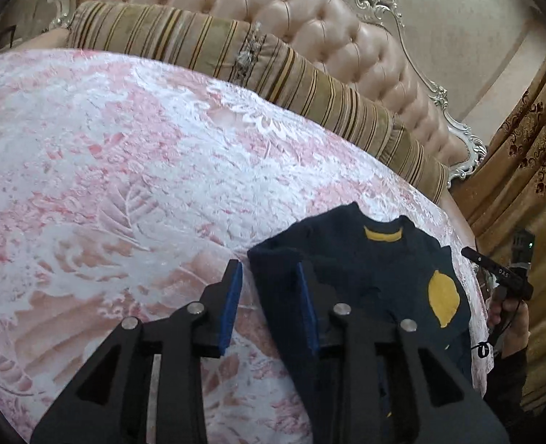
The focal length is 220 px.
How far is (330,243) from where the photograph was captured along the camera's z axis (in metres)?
0.165

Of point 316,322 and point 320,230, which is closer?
point 316,322

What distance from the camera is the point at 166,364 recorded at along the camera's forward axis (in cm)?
5.1

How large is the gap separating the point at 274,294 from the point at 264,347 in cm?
3.4

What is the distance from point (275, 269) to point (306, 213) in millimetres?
86

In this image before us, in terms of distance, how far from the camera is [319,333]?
7.1 cm

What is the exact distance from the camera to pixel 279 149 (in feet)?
0.788

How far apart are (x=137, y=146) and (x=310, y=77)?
1.665ft

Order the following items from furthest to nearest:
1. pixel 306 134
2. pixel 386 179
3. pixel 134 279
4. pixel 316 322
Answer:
pixel 386 179, pixel 306 134, pixel 134 279, pixel 316 322

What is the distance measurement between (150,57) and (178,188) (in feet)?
1.508

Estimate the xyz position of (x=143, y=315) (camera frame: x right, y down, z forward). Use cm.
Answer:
(-6.7, 5.0, 9.6)

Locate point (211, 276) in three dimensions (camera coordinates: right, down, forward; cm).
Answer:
(-3.7, 3.3, 12.9)

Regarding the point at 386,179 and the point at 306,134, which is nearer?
the point at 306,134

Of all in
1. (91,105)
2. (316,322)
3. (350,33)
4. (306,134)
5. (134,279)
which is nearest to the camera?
(316,322)

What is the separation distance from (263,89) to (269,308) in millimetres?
510

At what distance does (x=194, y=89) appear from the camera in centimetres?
22.5

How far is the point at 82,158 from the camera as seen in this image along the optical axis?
114 mm

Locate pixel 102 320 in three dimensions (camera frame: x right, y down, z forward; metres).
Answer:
(-0.087, 0.052, 0.081)

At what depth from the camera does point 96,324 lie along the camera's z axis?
7.8cm

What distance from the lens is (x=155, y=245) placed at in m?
0.119

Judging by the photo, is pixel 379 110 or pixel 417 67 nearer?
pixel 379 110

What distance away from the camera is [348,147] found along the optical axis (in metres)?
0.354

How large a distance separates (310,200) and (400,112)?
826 millimetres
